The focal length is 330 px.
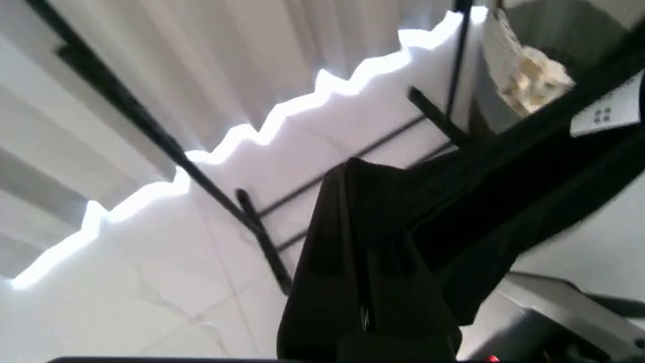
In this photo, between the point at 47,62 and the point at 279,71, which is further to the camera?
the point at 279,71

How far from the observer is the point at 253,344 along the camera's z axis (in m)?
0.913

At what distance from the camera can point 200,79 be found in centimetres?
103.5

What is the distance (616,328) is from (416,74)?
3.194 feet

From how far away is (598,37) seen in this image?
862mm

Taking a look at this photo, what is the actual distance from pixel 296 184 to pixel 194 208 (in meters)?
0.374

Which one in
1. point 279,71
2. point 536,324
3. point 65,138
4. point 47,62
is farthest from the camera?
point 279,71

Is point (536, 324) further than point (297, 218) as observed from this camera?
No

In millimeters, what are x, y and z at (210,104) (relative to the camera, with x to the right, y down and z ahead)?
(-377, -268, 1113)

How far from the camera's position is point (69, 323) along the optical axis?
1.025m

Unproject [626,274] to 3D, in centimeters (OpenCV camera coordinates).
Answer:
(77.7, 23.3, 82.8)

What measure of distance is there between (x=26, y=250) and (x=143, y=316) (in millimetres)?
505

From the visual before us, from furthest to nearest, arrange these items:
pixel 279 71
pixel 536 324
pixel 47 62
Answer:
pixel 279 71
pixel 47 62
pixel 536 324

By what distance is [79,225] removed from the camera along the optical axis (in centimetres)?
115.2

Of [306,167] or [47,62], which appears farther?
[306,167]

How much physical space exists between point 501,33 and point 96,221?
1.372 metres

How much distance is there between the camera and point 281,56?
3.639 ft

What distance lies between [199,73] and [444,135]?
0.829m

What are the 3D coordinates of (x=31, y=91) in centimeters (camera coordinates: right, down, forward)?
(-73.1, -23.3, 81.9)

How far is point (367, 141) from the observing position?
1.166 metres

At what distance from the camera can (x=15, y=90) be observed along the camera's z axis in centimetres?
80.6

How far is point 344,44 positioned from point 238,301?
929 mm

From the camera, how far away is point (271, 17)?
0.997m
